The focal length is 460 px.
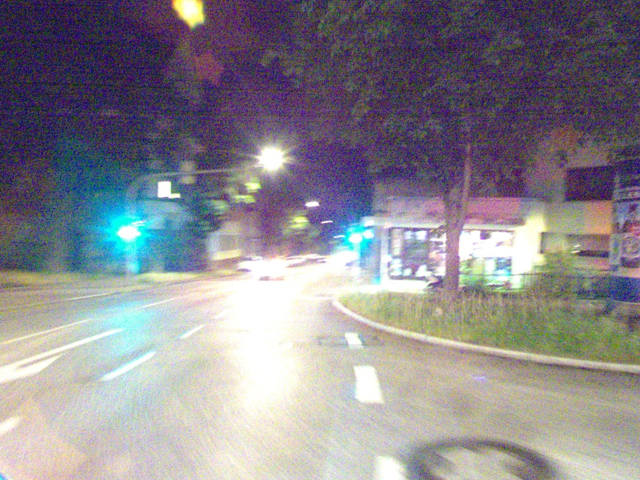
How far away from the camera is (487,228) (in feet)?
59.6

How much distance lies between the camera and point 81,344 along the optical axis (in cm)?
838

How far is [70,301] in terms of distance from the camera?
54.1 feet

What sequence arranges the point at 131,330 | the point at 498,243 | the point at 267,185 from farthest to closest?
the point at 267,185 → the point at 498,243 → the point at 131,330

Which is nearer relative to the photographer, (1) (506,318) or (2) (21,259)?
(1) (506,318)

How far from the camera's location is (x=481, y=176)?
1068 cm

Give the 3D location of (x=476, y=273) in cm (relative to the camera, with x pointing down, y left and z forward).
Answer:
(121, -584, 1682)

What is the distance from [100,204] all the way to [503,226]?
25676 millimetres

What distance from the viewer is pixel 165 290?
74.0ft

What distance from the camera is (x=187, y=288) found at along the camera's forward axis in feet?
77.7

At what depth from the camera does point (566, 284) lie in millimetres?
15178

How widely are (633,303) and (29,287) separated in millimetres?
21801

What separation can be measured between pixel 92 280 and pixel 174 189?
10124mm

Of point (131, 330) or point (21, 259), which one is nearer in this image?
point (131, 330)

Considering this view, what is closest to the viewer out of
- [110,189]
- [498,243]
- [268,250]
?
[498,243]

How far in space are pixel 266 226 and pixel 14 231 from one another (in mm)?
31409

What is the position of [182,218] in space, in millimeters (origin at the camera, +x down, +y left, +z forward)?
(-1586, 10482, 36774)

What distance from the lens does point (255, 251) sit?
63.0 meters

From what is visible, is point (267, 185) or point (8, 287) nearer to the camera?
point (8, 287)

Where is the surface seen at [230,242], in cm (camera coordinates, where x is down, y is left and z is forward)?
(26, 941, 5041)

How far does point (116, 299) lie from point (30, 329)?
7914 millimetres

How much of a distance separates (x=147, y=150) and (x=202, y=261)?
7.96 m

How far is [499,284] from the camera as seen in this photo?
1778cm
